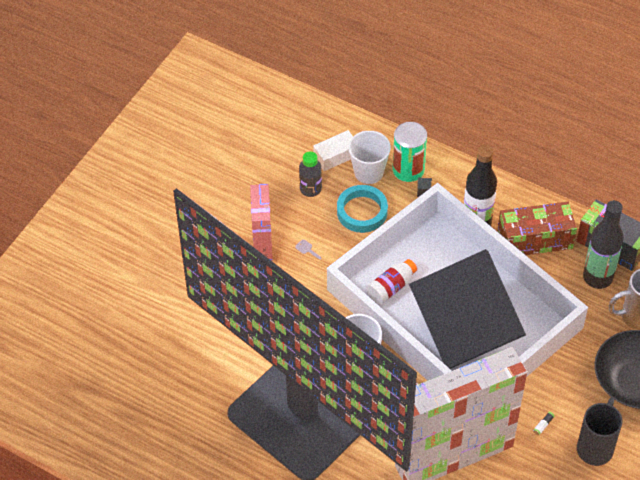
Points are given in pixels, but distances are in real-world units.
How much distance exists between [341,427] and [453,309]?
0.301 meters

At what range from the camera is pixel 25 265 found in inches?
127.76

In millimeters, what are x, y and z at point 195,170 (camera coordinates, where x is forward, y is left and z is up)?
(3377, 256, 143)

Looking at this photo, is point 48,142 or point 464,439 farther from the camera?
point 48,142

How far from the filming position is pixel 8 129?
4.241 m

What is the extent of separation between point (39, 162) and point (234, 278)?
150.7 cm

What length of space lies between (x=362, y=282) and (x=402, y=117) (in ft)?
3.684

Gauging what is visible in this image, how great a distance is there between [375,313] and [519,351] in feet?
0.937

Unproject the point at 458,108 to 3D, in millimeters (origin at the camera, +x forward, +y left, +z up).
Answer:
(4269, -360, 342)

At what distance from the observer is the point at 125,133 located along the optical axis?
343.4cm

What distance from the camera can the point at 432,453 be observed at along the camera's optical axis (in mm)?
2877

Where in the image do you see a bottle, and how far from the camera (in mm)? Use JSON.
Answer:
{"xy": [310, 175], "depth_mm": 3276}

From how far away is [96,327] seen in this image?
316.1 cm

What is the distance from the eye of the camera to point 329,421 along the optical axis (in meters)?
3.028

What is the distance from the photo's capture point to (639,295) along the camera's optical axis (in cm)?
305.9

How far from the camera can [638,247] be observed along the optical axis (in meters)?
3.166

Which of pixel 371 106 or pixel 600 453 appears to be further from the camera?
pixel 371 106

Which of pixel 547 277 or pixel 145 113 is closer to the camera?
pixel 547 277
